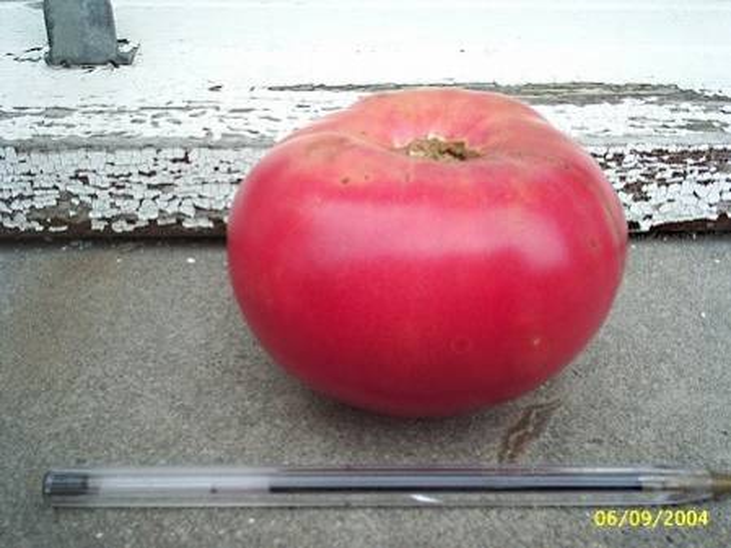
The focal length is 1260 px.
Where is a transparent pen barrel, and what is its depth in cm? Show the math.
Location: (376, 487)
Endpoints: (44, 487), (709, 487)
Apparent span = 709 - 44 = 665 px
Physical span ~ 14.5 cm
Distance = focal length * physical span / apparent span = 1260 * 14.5 / 665 = 27.5 cm
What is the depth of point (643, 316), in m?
0.349
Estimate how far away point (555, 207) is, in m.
0.263
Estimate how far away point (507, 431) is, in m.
0.297
